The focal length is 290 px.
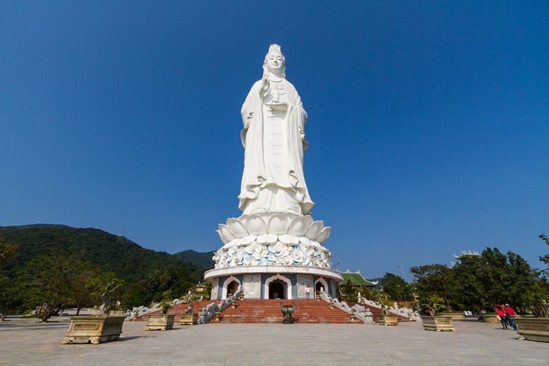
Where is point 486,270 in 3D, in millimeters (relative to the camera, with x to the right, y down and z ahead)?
(12932, 5324, 17969)

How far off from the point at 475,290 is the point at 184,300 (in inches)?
770

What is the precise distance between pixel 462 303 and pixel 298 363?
82.5 ft

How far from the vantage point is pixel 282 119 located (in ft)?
85.6

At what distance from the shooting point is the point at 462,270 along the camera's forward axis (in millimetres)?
20125

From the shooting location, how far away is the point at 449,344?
7027 millimetres

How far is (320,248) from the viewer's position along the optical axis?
21.3 meters

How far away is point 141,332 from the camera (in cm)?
957

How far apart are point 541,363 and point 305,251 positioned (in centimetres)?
1575

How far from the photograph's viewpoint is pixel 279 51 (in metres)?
27.7

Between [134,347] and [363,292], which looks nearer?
[134,347]

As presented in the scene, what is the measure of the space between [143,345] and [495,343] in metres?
8.43

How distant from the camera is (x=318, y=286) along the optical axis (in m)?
20.9

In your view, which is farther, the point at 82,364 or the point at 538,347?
the point at 538,347

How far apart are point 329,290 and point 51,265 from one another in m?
16.6

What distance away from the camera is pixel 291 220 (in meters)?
20.7

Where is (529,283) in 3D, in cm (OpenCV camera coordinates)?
(1472, 579, 1698)

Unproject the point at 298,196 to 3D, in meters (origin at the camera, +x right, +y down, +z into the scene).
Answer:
(1.92, 1.03, 23.20)

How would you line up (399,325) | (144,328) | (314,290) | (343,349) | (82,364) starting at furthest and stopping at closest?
(314,290), (399,325), (144,328), (343,349), (82,364)

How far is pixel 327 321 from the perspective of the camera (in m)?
14.3

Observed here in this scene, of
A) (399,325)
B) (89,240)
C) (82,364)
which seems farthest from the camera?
(89,240)

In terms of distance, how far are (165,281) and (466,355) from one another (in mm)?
38091

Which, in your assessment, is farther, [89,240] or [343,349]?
[89,240]
